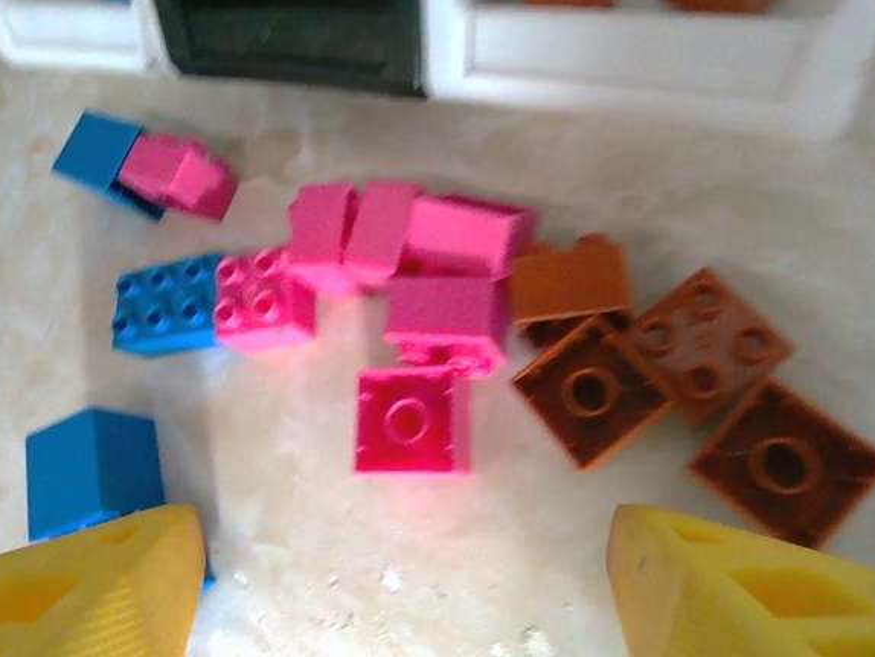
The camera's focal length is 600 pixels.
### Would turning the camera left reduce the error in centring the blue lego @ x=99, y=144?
yes

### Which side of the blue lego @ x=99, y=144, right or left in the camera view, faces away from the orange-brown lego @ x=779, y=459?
left

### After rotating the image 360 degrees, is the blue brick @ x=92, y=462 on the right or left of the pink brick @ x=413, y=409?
left

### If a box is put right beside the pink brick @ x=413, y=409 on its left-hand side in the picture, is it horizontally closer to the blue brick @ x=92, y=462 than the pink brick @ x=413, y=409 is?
yes

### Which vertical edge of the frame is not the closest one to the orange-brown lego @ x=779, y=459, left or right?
left

